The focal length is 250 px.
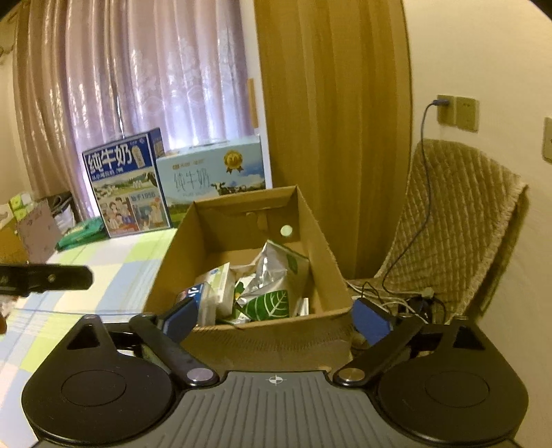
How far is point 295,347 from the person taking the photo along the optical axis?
235mm

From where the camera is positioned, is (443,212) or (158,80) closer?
(443,212)

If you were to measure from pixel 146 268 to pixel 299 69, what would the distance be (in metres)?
0.672

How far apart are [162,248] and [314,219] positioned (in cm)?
41.0

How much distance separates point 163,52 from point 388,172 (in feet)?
4.668

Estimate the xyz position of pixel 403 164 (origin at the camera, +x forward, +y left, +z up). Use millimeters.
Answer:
(818, -460, 265)

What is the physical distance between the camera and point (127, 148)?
55.8 centimetres

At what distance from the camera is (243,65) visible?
1.235 meters

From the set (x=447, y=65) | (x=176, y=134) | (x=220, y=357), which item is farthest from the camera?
(x=176, y=134)

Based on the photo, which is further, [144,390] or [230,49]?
[230,49]

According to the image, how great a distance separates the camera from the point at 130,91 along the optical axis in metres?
1.212

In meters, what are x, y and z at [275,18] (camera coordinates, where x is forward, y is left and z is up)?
(0.541, 0.000, 0.630)

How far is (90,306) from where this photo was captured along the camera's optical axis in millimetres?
429

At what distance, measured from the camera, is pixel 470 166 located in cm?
47.6

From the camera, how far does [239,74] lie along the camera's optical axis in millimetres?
1263

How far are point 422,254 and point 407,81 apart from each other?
57.5cm

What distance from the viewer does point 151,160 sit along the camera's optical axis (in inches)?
23.08

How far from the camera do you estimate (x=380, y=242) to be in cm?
97.3

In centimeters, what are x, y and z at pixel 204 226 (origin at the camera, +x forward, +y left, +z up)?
(52.1, 14.6, 2.5)

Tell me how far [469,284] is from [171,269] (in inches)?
24.99

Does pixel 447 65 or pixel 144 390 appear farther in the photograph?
pixel 447 65

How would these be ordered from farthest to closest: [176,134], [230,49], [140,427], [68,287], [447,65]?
[176,134] → [230,49] → [447,65] → [68,287] → [140,427]

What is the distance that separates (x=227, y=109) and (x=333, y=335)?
1.449 meters
